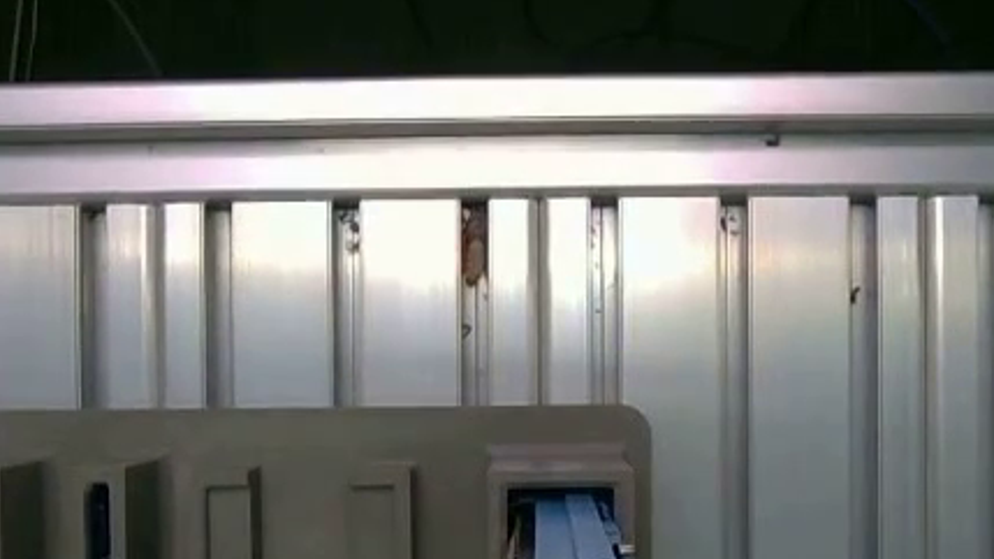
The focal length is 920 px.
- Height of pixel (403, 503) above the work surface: 0.018 metres
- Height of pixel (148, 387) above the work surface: 0.000 metres
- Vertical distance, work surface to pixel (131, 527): 0.027 metres
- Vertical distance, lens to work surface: 0.286 metres
